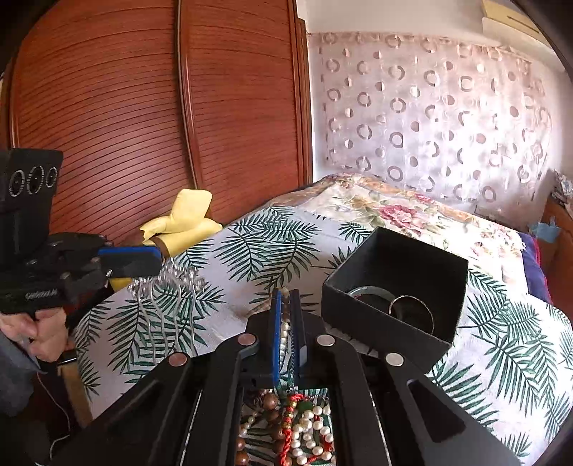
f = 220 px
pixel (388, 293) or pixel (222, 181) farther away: Pixel (222, 181)
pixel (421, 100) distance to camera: 1314 millimetres
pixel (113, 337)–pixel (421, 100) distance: 2212 millimetres
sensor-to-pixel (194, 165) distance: 800 millimetres
